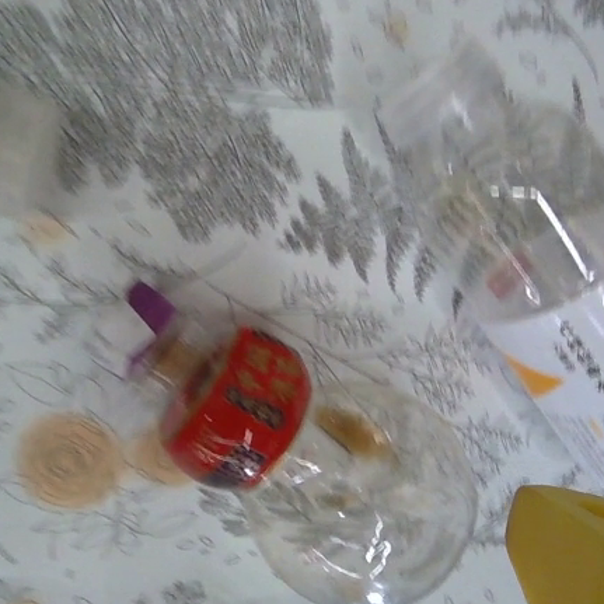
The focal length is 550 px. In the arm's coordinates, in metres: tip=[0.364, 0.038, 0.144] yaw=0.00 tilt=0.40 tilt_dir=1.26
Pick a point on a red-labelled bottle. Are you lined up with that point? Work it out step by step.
Red-labelled bottle: at (237, 404)
Going straight down, the gripper lands at: (201, 411)
Error right in the image ≈ 0.012 m
Error up in the image ≈ 0.002 m
Image right, in the arm's axes = (cos(yaw), sin(yaw)) = (cos(0.00), sin(0.00)) = (1.000, 0.000)
Image up, in the arm's axes = (-sin(yaw), cos(yaw)) = (0.000, 1.000)
Move = error right · image right + error up · image up = 0.012 · (1.000, 0.000) + 0.002 · (0.000, 1.000) = (0.012, 0.002) m
Target = tip + move = (0.364, 0.038) + (0.012, 0.002) = (0.376, 0.040) m
Length of the move = √(0.012² + 0.002²) = 0.012 m
Lined up (within 0.02 m)? 0.012 < 0.02, so yes
